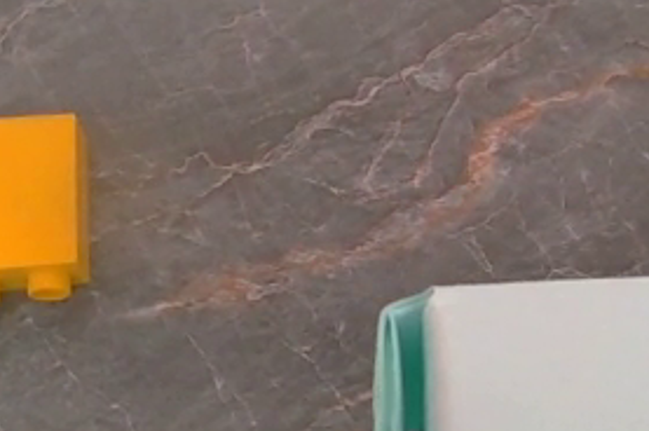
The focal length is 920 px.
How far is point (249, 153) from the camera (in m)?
0.239
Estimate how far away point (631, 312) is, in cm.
8.4
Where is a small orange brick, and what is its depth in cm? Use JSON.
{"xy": [10, 209], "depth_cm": 20.9}
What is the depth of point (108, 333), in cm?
21.7
